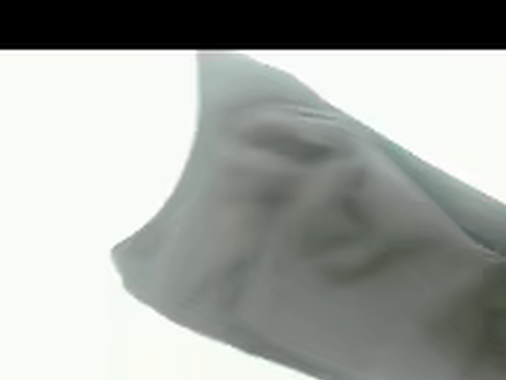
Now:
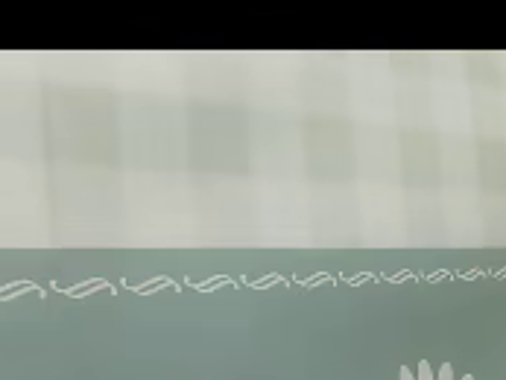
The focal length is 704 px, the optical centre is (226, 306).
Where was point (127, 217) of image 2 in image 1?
[143, 328]
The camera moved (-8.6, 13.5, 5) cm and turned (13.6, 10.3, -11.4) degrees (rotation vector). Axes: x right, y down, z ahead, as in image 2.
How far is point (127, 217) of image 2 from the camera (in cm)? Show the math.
In image 1: (143, 328)
Lens distortion: small
Corrected for the turn = (143, 328) rotated by (-13.6, -10.3, 11.4) degrees = (-15, 472)
Disparity in y = 472 − 217 = 255 px
Pixels from centre = 472 − 306 = 166 px
Depth = (focal length × move down − pixels from centre × move ahead) / disparity = (704 × 13.5 − 166 × 5) / 255 = (9504 − 830) / 255 = 8674 / 255 = 34.0 cm
